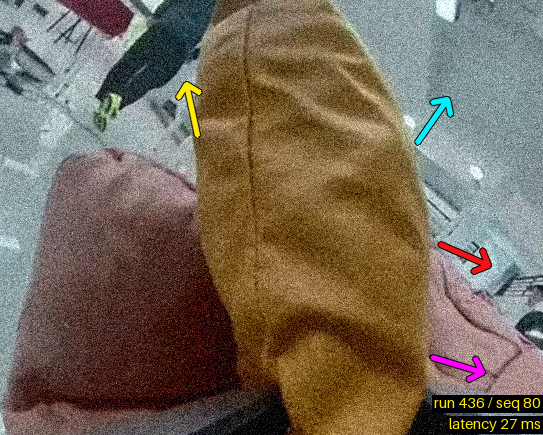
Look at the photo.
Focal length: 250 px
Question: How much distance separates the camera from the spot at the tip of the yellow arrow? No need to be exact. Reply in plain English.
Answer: About 4.5 m.

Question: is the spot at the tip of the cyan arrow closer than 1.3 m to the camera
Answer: no

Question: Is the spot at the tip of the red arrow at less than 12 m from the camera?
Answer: yes

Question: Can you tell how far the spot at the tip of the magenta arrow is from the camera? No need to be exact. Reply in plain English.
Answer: About 0.3 m from the camera.

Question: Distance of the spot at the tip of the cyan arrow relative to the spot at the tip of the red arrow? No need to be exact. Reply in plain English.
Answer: approx 5.4 m

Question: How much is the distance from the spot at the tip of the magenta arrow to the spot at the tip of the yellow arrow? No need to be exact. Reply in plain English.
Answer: Roughly 5.4 m.

